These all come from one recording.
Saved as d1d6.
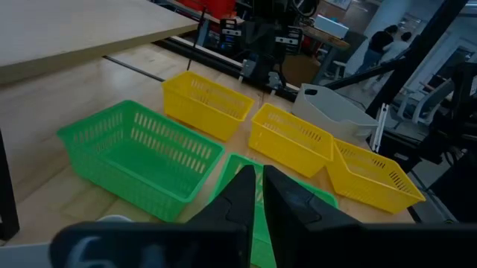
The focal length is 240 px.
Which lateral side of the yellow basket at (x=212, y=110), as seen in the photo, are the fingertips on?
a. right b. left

a

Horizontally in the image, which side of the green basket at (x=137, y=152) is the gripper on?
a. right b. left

a

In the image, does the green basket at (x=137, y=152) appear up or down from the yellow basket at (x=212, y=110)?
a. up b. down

b

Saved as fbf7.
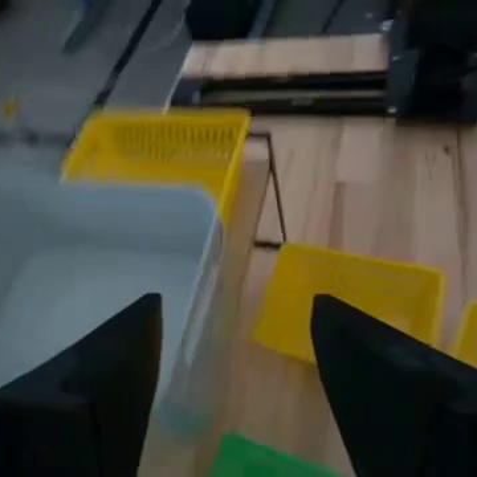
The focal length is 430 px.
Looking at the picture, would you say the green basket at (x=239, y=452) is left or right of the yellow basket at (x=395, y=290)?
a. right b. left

b

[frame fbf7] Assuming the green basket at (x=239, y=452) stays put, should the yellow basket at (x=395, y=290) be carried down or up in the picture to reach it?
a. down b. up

a

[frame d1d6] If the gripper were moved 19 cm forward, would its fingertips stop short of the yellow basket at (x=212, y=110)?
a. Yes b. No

a

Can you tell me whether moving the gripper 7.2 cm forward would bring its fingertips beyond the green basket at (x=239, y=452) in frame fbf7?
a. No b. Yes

a

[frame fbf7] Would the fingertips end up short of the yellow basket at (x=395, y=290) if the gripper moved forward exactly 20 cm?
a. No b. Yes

b

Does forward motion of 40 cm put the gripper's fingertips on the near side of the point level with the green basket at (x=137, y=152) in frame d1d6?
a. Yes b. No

b

